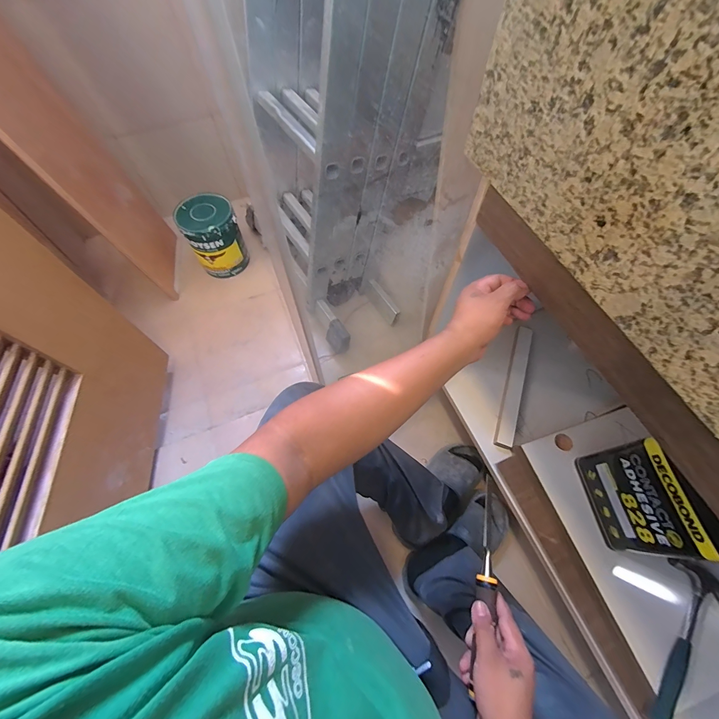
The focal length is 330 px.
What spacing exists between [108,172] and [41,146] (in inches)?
19.30

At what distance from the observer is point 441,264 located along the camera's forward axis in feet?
2.04

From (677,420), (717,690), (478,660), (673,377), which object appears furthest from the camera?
(717,690)

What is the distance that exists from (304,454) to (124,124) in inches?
53.66

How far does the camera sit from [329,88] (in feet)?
1.82

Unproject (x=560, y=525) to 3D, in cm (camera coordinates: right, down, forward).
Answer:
(39.6, 32.6, 64.7)

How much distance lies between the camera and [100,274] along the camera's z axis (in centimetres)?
126.8

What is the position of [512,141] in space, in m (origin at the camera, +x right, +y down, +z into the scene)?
(0.154, -0.219, 0.331)

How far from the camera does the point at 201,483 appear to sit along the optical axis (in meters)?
0.26

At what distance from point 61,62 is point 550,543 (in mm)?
1641

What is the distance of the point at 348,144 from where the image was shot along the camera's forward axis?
2.175ft

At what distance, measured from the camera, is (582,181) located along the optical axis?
0.28m

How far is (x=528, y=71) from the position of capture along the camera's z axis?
0.951ft

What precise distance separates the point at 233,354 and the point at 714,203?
1084mm

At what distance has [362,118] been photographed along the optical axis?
25.17 inches

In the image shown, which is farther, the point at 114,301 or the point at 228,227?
the point at 114,301

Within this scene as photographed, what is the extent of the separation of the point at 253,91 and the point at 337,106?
35.9 cm

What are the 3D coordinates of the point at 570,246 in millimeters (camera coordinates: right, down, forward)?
(200, -107, 312)

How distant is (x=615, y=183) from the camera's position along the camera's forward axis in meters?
0.26

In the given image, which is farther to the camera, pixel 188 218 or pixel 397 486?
pixel 188 218

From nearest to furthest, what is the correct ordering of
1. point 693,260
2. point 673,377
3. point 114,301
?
point 693,260 < point 673,377 < point 114,301

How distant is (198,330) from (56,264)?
19.17 inches

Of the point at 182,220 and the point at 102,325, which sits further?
the point at 182,220
